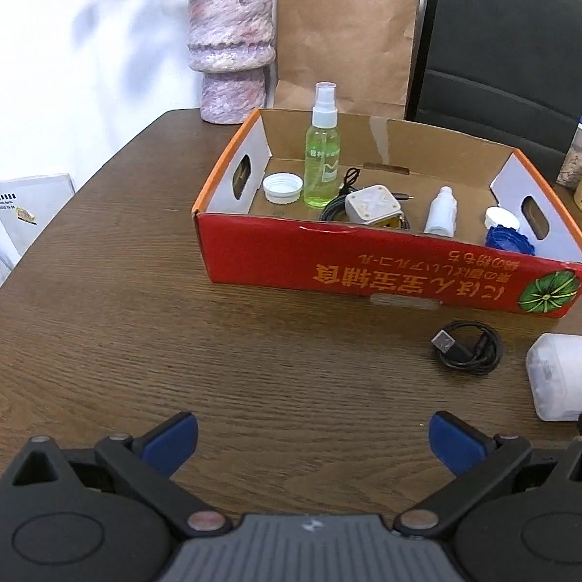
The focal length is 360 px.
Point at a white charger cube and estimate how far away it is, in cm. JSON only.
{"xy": [374, 205], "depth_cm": 30.7}
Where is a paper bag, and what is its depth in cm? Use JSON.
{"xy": [358, 45], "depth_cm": 41.0}
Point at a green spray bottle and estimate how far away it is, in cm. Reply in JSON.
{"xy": [322, 139], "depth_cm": 29.8}
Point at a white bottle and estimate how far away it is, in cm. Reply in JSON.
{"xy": [441, 220], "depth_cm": 31.8}
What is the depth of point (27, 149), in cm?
64.3
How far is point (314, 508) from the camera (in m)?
0.19
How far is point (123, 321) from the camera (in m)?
0.26
